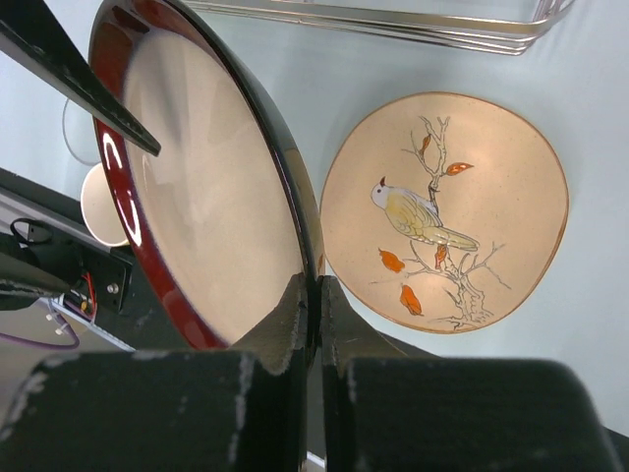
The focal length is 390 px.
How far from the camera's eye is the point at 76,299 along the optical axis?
0.55 meters

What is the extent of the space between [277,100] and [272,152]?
0.994 feet

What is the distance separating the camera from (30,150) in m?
0.56

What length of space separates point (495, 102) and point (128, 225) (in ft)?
1.00

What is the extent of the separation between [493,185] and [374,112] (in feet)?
0.39

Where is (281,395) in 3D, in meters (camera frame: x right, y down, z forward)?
(-0.005, 0.019, 0.047)

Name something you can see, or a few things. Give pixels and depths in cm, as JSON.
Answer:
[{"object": "floral plate", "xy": [447, 210], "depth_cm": 33.8}]

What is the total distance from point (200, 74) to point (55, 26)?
0.170 feet

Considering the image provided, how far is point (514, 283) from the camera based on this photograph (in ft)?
1.03

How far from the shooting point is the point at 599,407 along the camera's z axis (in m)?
0.32

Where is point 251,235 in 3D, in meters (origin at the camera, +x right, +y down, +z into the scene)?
(-0.031, -0.001, 0.175)

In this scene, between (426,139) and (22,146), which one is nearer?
(426,139)

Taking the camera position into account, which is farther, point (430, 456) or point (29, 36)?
point (29, 36)

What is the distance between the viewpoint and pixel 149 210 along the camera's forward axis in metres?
0.26

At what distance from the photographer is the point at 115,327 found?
51.9 cm

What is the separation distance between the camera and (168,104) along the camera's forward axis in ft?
0.62

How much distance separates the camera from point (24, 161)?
56.7 centimetres

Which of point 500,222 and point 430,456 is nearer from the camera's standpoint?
point 430,456
